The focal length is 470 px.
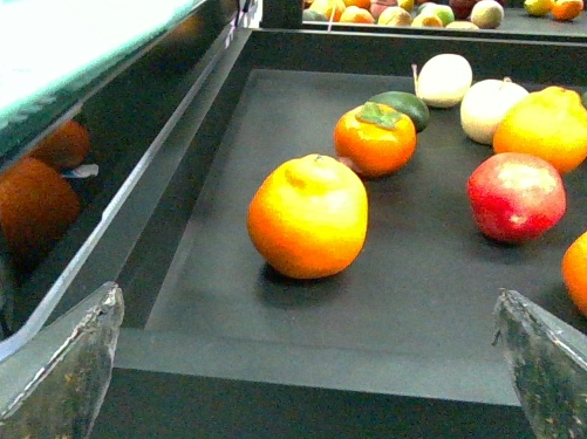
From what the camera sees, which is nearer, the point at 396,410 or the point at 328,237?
the point at 396,410

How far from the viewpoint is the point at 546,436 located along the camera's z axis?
3.46 inches

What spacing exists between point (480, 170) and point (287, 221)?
204 millimetres

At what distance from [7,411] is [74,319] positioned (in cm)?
2.2

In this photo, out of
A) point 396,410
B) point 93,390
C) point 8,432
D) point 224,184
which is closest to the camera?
point 8,432

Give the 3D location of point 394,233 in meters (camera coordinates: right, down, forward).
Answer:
(0.091, 0.012, 0.432)

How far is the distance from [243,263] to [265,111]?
36.7 cm

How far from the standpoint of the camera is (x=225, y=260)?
0.383 meters

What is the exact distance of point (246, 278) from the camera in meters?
0.366

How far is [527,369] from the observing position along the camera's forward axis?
0.301 ft

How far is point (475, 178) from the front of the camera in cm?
42.6

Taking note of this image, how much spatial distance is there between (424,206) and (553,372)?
1.332 feet

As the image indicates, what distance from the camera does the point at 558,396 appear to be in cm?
8.4

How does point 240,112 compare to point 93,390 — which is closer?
point 93,390

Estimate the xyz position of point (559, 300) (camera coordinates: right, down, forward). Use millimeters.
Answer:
(198, 60, 360)

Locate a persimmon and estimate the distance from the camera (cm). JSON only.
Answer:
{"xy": [373, 139], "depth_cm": 49.7}

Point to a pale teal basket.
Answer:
(34, 13)

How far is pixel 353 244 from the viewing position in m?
0.349

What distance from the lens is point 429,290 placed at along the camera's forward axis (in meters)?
0.367

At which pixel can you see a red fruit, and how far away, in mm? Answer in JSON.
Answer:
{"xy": [516, 196], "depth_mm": 392}
